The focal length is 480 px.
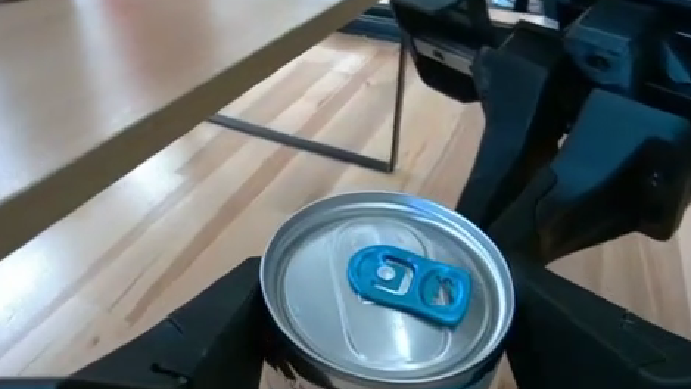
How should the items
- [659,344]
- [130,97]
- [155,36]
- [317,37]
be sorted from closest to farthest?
[659,344] < [130,97] < [155,36] < [317,37]

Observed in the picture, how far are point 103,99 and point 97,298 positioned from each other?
0.546 feet

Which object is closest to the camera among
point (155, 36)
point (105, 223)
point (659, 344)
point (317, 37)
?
point (659, 344)

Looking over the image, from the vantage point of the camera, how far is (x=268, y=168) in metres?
0.359

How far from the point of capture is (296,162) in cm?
36.7

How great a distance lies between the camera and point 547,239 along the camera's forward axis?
0.141 metres

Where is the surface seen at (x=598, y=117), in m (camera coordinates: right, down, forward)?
(0.071, -0.022, 0.134)

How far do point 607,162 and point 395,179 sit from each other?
0.223m

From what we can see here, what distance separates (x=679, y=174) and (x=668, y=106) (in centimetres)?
2.3

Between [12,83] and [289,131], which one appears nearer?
[12,83]

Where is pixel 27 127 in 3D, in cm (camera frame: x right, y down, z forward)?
(-8.0, -1.7, 11.8)

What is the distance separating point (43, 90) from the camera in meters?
0.134

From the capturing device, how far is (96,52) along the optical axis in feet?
0.517

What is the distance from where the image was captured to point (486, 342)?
0.086 metres

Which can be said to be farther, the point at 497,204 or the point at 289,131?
the point at 289,131

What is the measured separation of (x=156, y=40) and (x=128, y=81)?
3.4 cm

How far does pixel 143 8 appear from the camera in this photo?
0.642 feet

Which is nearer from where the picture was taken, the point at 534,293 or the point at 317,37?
the point at 534,293

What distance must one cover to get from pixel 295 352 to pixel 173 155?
31.6 cm

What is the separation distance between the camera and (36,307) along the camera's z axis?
0.825ft

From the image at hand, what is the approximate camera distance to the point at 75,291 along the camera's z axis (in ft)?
0.857

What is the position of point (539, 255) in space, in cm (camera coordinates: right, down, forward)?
(5.8, 1.8, 14.3)

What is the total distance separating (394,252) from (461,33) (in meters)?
0.122
